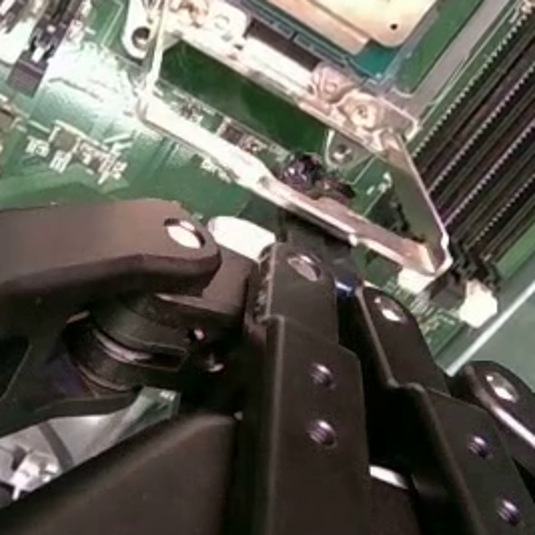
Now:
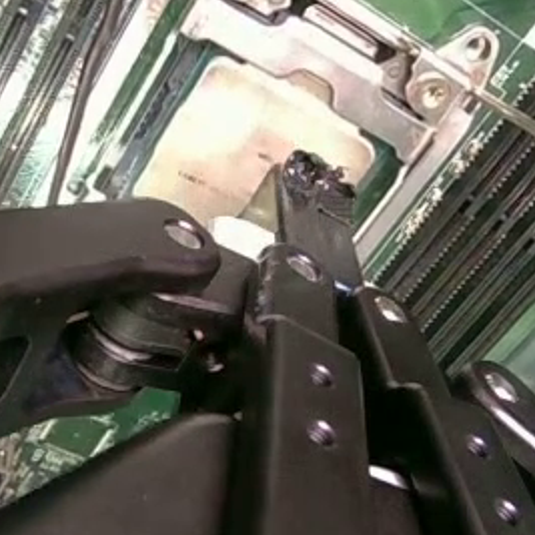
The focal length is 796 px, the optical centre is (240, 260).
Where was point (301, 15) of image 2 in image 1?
out of view
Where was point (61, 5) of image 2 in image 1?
out of view
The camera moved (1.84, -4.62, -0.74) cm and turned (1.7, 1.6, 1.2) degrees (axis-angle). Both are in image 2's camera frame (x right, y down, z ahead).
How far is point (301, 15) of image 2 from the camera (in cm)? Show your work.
In image 1: out of view, so can't triangulate
Estimated depth ≈ 15.9 cm
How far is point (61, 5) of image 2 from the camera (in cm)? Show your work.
In image 1: out of view, so can't triangulate
Estimated depth ≈ 15.7 cm
